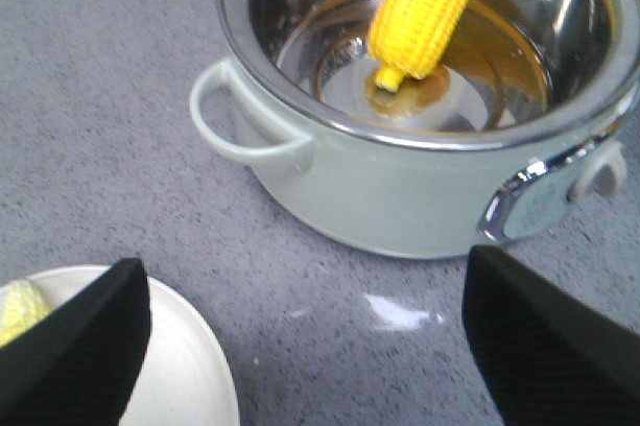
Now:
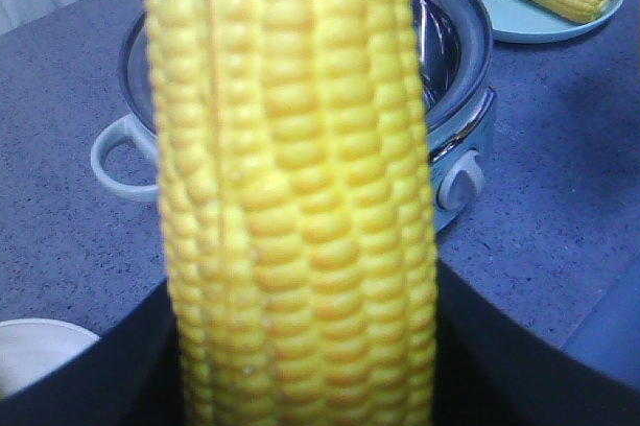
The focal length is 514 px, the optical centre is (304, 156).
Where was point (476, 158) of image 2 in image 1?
[622, 151]
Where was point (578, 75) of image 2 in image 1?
out of view
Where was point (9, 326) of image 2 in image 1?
[79, 271]
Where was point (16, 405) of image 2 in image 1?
on the gripper
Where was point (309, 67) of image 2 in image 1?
out of view
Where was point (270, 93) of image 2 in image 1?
out of view
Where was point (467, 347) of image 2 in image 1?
on the gripper
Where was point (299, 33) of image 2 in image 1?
out of view
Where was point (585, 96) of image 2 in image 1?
out of view
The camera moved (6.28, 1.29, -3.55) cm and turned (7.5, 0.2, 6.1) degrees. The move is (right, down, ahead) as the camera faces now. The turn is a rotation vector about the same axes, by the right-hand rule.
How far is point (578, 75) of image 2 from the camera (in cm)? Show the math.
Same point in image 1: out of view, so can't triangulate
Estimated depth ≈ 48.3 cm
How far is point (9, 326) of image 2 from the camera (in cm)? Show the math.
Same point in image 1: (79, 271)
Lens distortion: small
Corrected for the turn = (79, 271) rotated by (-7.5, -0.2, -6.1) degrees = (85, 369)
Shift in x = 85 − 9 = 76 px
Pixels from centre = 85 − 304 = -219 px
Depth = (focal length × move right − pixels from centre × move ahead) ÷ shift = (514 × 6.28 − (-219) × (-3.55)) ÷ 76 = (3227.92 − 777.45) ÷ 76 = 2450.47 ÷ 76 = 32.2 cm
